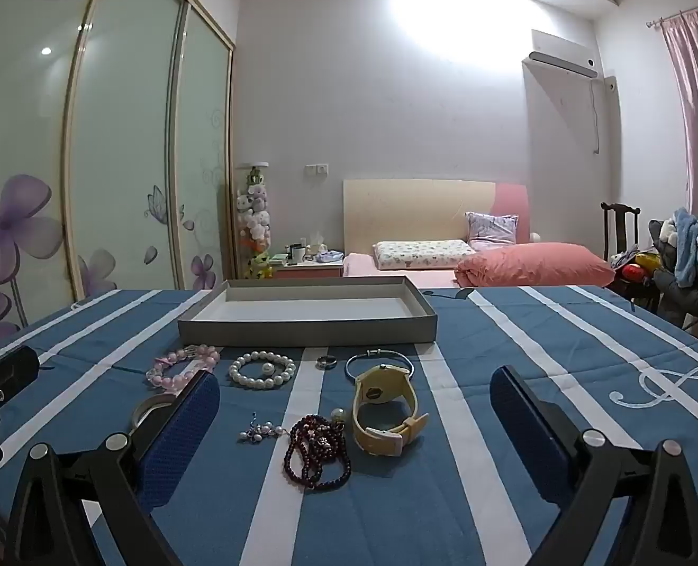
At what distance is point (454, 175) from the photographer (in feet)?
7.590

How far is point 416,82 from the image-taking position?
214.5 centimetres

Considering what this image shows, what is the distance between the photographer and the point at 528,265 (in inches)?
48.36

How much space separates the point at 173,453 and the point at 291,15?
2999mm

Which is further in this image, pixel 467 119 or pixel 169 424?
pixel 467 119

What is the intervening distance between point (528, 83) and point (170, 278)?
10.018ft

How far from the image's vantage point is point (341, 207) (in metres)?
2.390

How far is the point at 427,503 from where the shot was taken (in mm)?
161

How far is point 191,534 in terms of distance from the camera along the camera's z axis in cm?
13.0

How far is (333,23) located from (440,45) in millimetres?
885

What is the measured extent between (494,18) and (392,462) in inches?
127.72

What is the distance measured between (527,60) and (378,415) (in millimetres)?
3082

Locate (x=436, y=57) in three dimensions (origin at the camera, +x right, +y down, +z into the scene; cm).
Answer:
(69.2, -179.2, 208.3)

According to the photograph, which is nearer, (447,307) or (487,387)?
(487,387)

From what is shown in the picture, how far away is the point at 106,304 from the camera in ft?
1.778

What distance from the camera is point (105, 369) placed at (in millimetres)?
299

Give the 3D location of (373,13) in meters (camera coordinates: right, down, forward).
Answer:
(0.186, -2.197, 1.987)

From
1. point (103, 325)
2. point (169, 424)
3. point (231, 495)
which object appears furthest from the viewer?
point (103, 325)

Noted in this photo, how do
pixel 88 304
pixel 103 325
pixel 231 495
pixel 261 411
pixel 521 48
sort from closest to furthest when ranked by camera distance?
pixel 231 495, pixel 261 411, pixel 103 325, pixel 88 304, pixel 521 48

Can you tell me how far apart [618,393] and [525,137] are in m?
2.661

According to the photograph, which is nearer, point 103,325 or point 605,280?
point 103,325

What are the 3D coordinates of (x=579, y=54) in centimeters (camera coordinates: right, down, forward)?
(208.7, -207.9, 184.4)

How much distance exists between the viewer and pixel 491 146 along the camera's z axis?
2.250m
